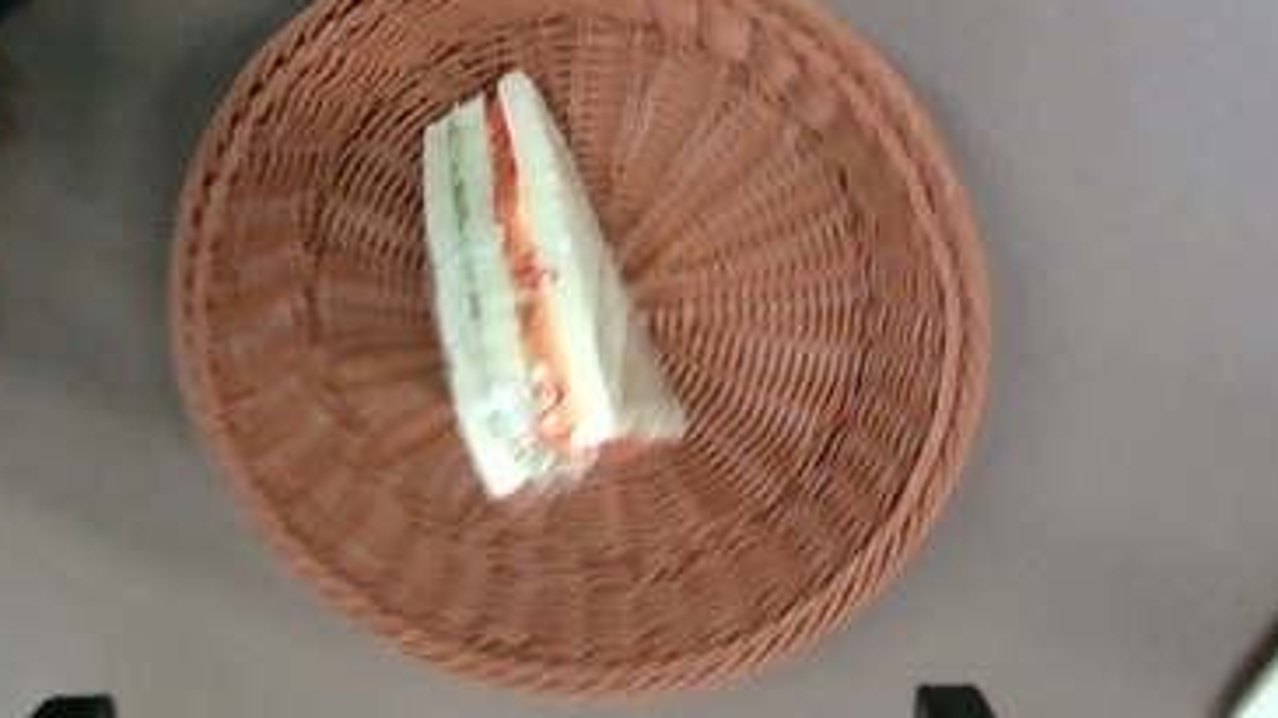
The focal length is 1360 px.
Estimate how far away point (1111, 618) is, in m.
0.565
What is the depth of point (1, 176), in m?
0.536
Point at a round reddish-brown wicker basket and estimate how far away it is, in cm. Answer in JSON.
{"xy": [765, 169], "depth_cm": 50.2}
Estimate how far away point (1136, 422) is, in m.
0.539
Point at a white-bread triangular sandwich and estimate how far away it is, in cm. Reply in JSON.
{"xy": [561, 390], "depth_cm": 42.0}
